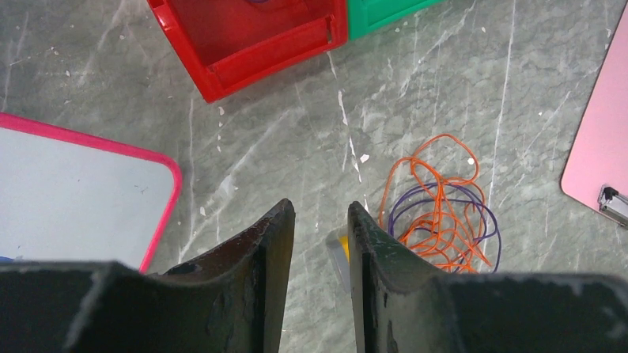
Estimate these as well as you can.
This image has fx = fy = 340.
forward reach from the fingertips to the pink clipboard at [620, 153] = 177 millimeters.
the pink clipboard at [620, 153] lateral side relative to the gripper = Right.
